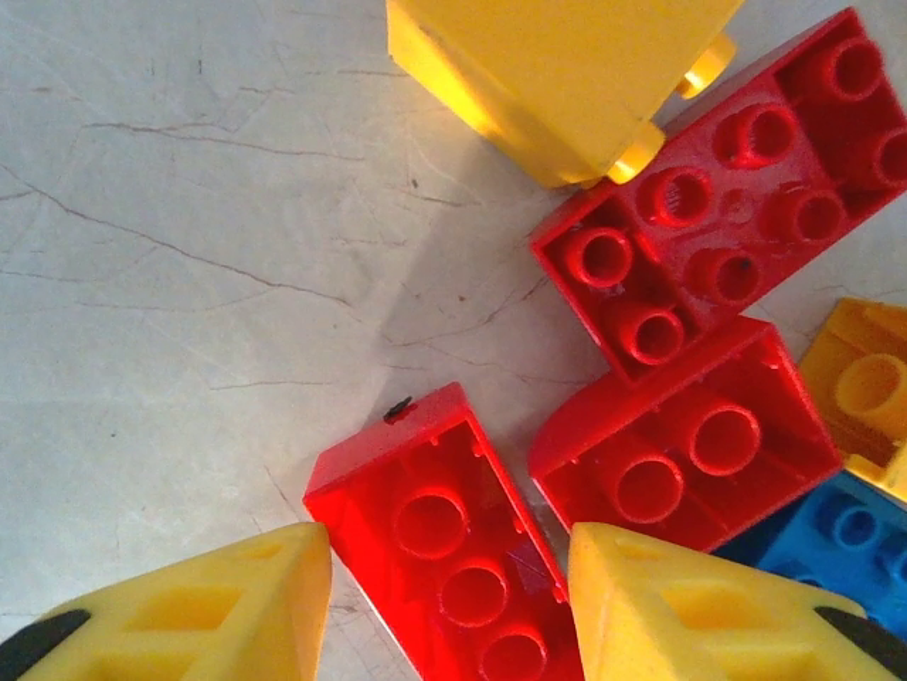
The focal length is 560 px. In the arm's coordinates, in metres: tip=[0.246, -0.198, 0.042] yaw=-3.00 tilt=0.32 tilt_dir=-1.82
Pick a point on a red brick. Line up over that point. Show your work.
Red brick: at (454, 546)
Going straight down, the gripper lands at: (446, 540)
Error right in the picture ≈ 0.002 m
Error up in the picture ≈ -0.001 m
Picture right, in the arm's axes = (cos(yaw), sin(yaw)) = (cos(-3.00), sin(-3.00)) = (-0.990, -0.141)
Picture up, in the arm's axes = (-sin(yaw), cos(yaw)) = (0.141, -0.990)
Move = error right × picture right + error up × picture up = 0.002 × (-0.990, -0.141) + (-0.001) × (0.141, -0.990) = (-0.002, 0.001) m
Goal = tip + move = (0.246, -0.198) + (-0.002, 0.001) = (0.244, -0.197) m
Length of the move = √((-0.002)² + 0.001²) = 0.002 m
Lined up already (within 0.02 m)? 0.002 < 0.02, so yes
